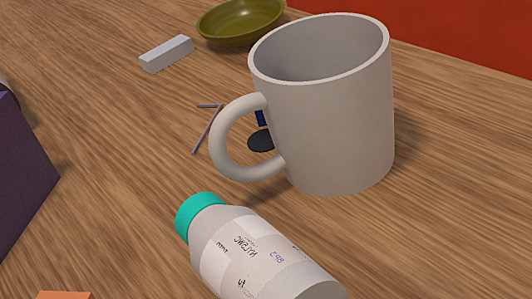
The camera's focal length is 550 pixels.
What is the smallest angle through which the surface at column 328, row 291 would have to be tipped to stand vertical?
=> Approximately 0 degrees.
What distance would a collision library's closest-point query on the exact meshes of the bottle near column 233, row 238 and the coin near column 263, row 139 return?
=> Approximately 3 in.
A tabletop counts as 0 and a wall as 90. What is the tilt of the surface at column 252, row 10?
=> Approximately 46 degrees.
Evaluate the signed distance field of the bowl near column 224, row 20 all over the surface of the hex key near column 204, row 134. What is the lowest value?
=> Approximately 3 in.
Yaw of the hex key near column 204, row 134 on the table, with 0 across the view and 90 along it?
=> Approximately 73 degrees.
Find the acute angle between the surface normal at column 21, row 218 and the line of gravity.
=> Approximately 90 degrees.
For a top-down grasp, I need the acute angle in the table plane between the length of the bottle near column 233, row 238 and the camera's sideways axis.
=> Approximately 54 degrees.
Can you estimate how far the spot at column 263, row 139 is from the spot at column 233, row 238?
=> Approximately 5 in.
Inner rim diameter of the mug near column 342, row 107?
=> Approximately 3 in.
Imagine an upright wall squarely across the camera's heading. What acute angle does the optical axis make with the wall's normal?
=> Approximately 37 degrees.
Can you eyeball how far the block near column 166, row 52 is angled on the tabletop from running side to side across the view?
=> Approximately 40 degrees.
